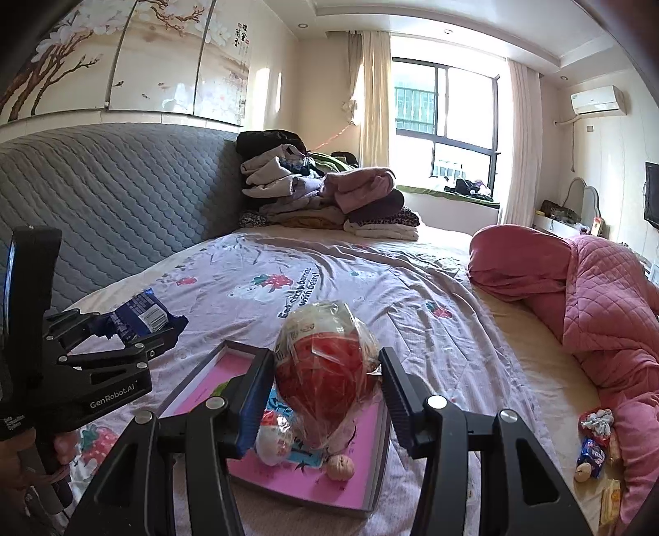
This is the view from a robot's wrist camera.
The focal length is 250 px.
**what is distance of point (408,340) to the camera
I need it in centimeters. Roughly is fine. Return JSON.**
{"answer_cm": 49}

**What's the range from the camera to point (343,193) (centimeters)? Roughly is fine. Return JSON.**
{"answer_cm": 121}

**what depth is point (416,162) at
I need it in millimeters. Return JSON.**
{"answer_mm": 2915}

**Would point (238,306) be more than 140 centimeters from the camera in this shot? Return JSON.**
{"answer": false}

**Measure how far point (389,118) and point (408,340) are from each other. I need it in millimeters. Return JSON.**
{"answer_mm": 2464}

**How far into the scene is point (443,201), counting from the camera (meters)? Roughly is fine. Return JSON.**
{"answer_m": 2.49}

